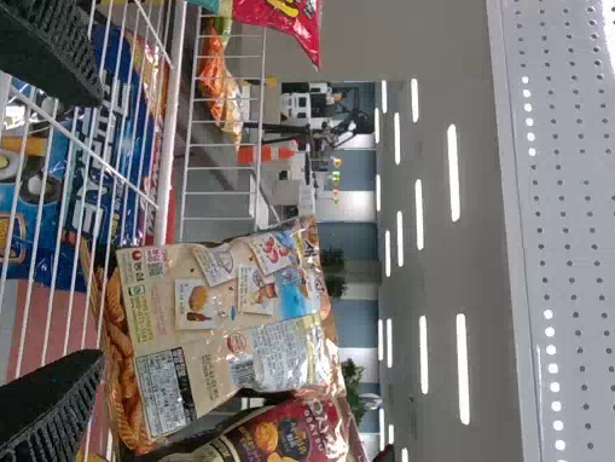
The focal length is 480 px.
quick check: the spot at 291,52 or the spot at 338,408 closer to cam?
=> the spot at 338,408
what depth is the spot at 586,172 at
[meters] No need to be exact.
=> 0.47 meters
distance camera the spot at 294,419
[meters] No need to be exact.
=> 0.41 meters
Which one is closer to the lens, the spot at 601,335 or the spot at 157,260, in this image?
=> the spot at 157,260
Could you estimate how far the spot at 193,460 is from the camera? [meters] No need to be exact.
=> 0.35 meters
